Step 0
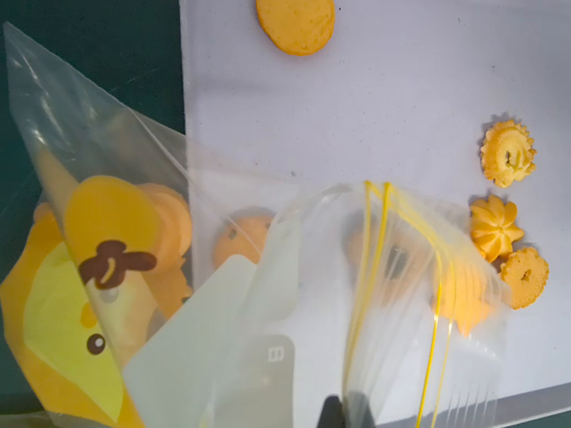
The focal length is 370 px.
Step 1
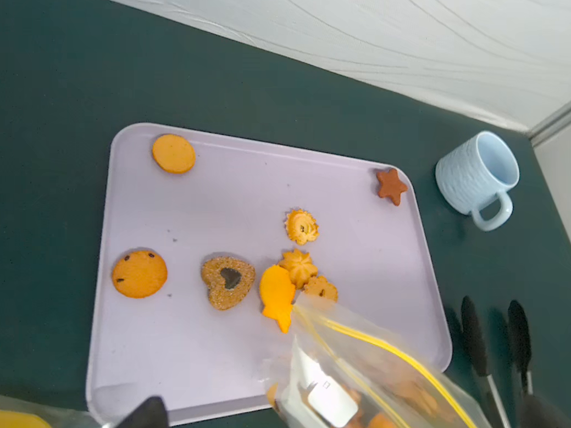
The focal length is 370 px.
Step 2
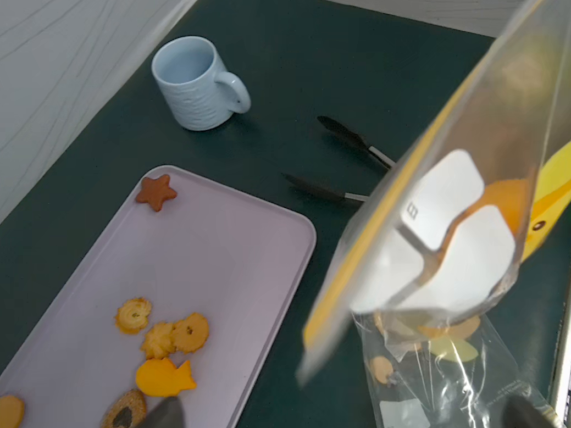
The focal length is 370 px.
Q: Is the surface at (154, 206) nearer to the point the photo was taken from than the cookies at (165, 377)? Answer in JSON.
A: {"estimate": false}
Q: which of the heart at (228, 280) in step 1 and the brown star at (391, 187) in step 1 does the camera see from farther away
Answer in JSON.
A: {"estimate": "brown star"}
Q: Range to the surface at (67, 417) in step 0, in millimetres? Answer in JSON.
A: {"estimate_mm": 197}
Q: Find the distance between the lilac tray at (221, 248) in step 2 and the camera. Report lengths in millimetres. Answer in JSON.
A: {"estimate_mm": 488}
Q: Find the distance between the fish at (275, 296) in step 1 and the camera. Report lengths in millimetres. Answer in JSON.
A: {"estimate_mm": 377}
